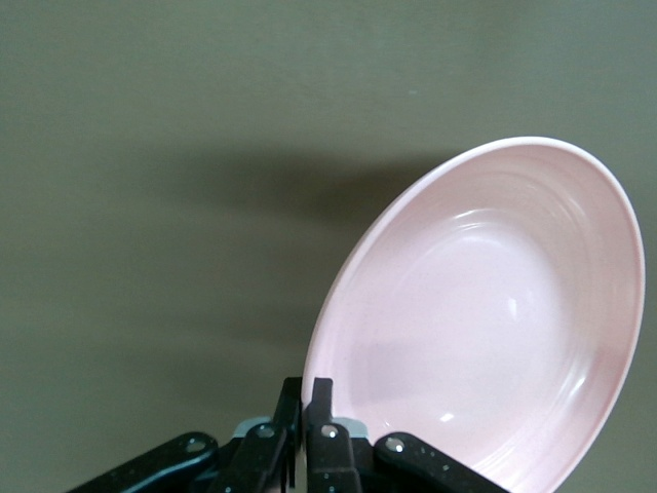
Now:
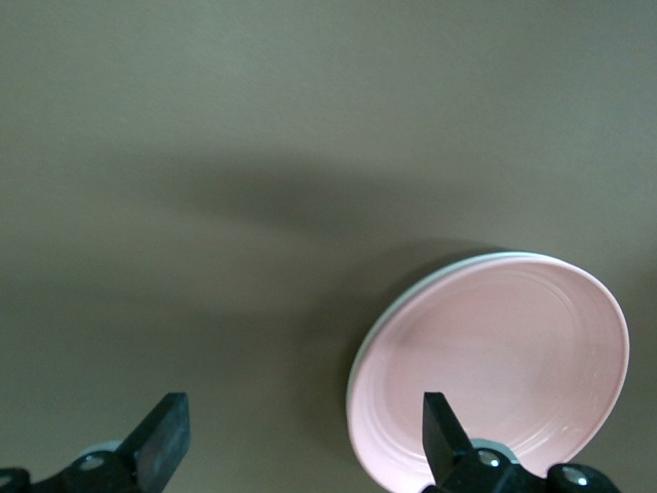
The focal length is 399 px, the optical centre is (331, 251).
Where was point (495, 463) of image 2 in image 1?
on the gripper
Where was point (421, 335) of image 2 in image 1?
out of view
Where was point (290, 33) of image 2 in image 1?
out of view
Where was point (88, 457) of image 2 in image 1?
on the gripper
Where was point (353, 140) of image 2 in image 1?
out of view
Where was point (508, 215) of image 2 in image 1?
out of view
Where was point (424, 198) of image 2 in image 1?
out of view
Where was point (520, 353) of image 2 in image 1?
out of view
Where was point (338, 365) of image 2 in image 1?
out of view
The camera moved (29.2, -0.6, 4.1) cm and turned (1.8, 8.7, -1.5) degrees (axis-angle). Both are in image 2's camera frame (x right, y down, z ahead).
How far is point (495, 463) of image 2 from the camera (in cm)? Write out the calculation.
In image 1: it moves with the camera, so can't triangulate
Depth by eye ≈ 10.1 cm
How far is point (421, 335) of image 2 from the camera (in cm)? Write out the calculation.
In image 1: out of view, so can't triangulate
Depth by eye ≈ 26.3 cm
